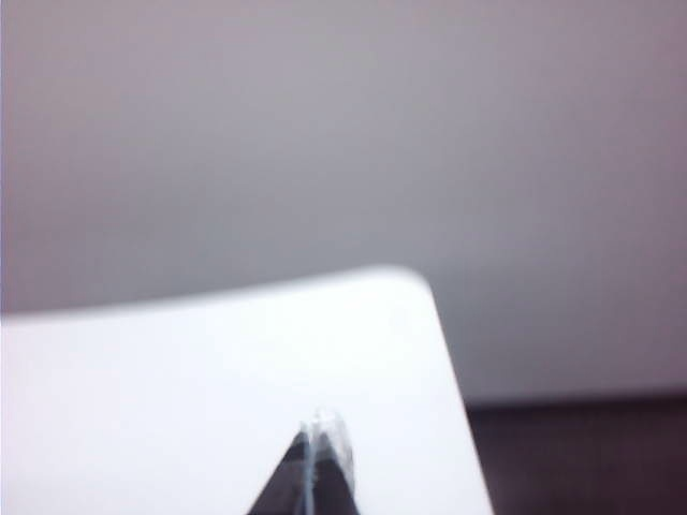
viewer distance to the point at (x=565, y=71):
66 centimetres
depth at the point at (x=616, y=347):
95 centimetres
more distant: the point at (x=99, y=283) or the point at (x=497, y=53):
the point at (x=99, y=283)
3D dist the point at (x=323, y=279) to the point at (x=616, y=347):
59 centimetres
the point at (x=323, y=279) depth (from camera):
87 centimetres
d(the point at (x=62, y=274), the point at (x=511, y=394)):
91 centimetres
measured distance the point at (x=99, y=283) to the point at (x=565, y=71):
84 centimetres
